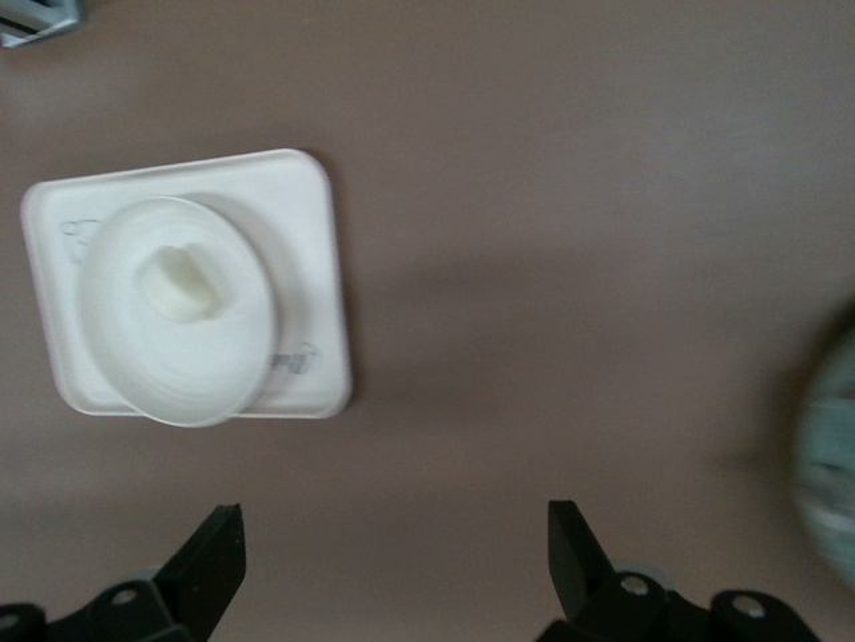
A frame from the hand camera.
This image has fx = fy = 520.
Give the along-axis distance from the fingertip plane to the round plate near 191,375.
Answer: 11.8 in
Do I correct left or right to get aligned with the round plate near 191,375?
Answer: left
